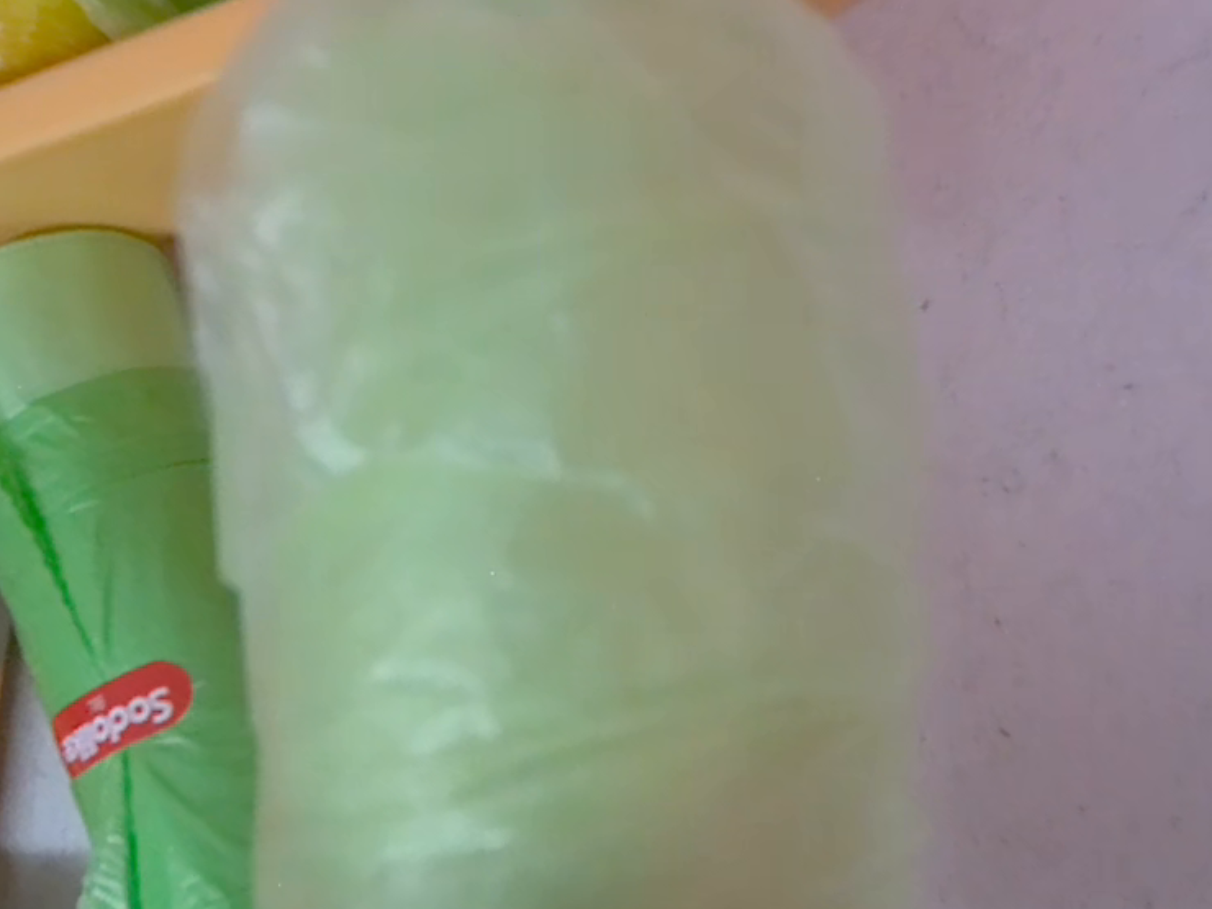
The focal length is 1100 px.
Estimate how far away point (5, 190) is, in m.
0.148
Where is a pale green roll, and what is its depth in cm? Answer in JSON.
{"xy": [541, 233], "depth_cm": 6.6}
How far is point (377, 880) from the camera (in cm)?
6.5
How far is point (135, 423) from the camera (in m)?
0.169
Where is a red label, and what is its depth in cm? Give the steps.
Position in the image: (115, 716)
Edges: (59, 746), (192, 679)
Span in pixels = √((192 - 59)² + (746 - 679)²) = 149 px
Actual span ≈ 2.2 cm
Distance from the camera = focal length · actual span / span in pixels = 1100 · 2.2 / 149 = 16.2 cm
